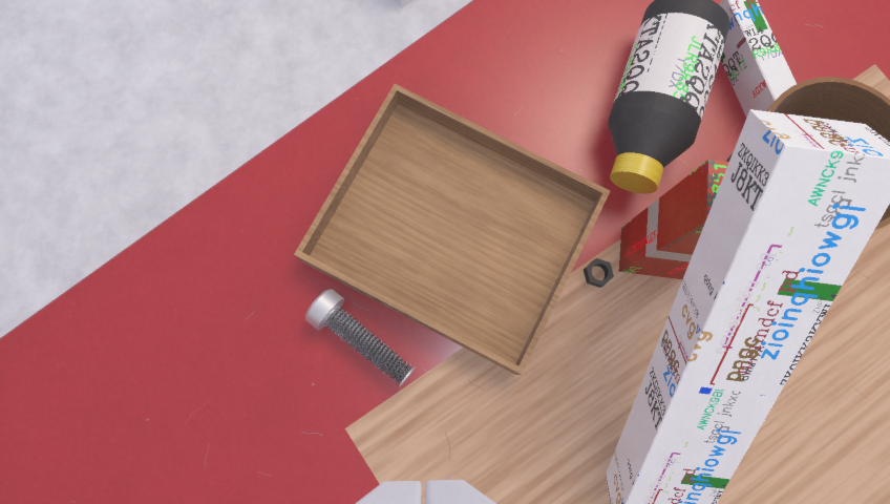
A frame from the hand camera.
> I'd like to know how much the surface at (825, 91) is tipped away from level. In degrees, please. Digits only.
81
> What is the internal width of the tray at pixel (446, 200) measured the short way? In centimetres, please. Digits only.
12.1
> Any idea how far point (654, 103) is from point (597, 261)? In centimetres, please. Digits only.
10.3
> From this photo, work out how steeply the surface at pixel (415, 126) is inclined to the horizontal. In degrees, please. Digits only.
0
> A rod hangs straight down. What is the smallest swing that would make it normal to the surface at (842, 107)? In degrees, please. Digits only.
81
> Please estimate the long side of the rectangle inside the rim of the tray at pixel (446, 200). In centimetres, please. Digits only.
14.8
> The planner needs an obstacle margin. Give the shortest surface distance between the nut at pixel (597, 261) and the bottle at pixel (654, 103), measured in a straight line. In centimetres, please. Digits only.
4.9
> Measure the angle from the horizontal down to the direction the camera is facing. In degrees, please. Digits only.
78
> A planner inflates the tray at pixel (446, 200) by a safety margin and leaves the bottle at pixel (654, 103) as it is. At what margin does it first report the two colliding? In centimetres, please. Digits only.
0.8
